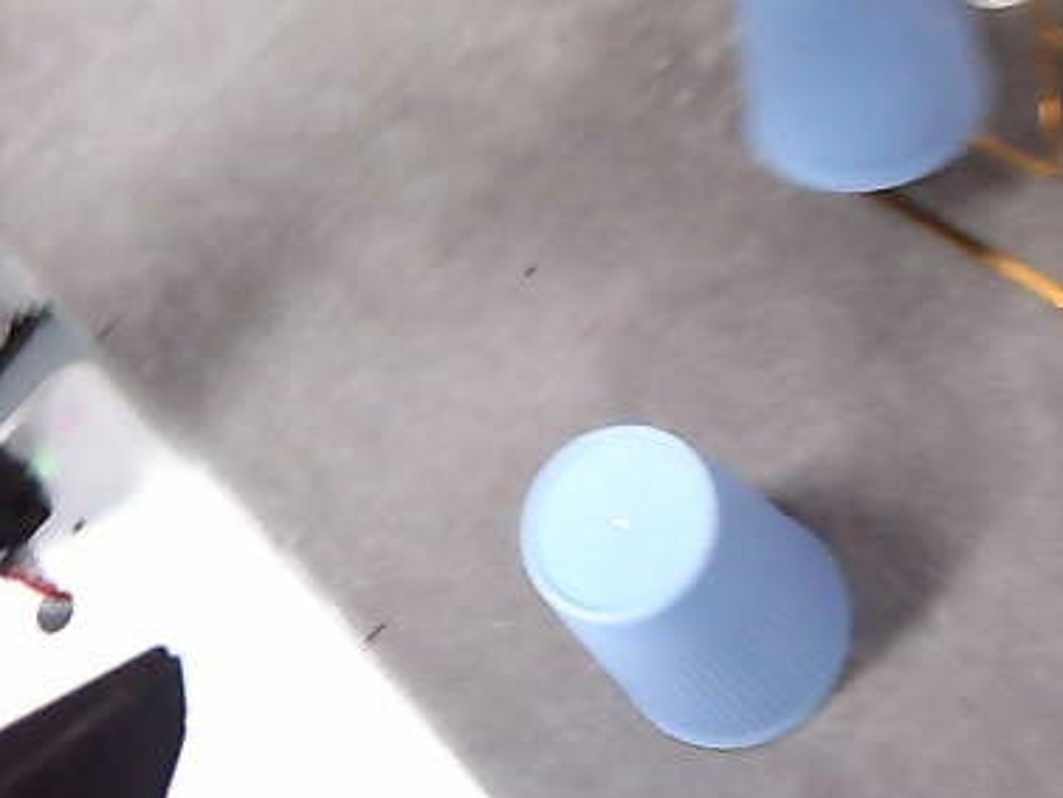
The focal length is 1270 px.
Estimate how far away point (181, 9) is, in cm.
67.9
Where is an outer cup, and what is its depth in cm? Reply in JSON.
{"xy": [695, 590], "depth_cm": 32.4}
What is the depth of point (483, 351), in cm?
51.6
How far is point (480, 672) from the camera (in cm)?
45.4
